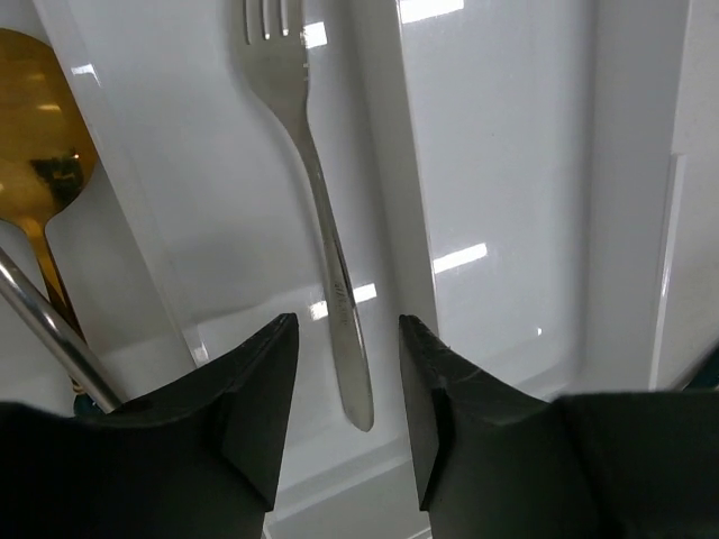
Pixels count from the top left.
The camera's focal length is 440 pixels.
### If the gold spoon at x=48, y=156 were turned to face toward the silver fork at x=273, y=51, which way would it face in the image, left or right?
right

### If a person described the silver fork at x=273, y=51 as being to the left of the gold spoon at x=48, y=156 here, did they make an error?
yes

### Sorting by position in the frame with the highest in the image listed first, which of the silver fork at x=273, y=51 or the gold spoon at x=48, y=156 comes first?
the silver fork

